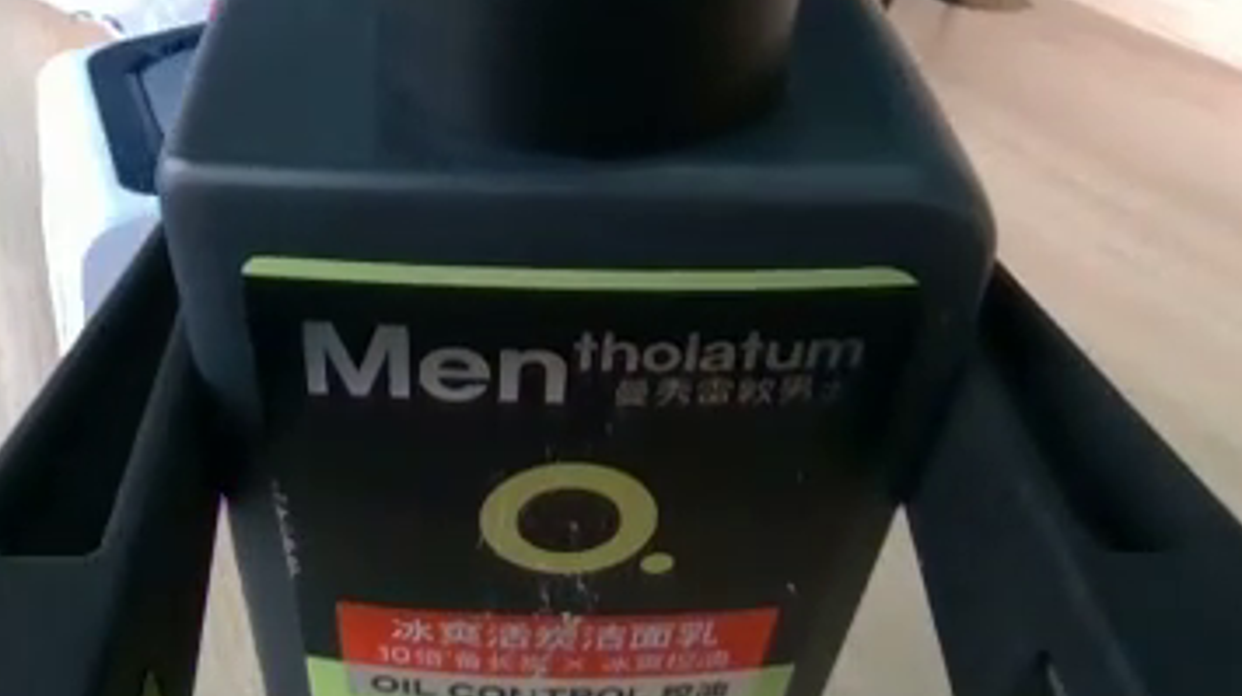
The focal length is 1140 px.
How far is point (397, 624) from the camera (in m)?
0.112
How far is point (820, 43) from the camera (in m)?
0.098
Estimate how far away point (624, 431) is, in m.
0.096
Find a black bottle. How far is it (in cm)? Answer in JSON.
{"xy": [582, 236], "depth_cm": 8.4}
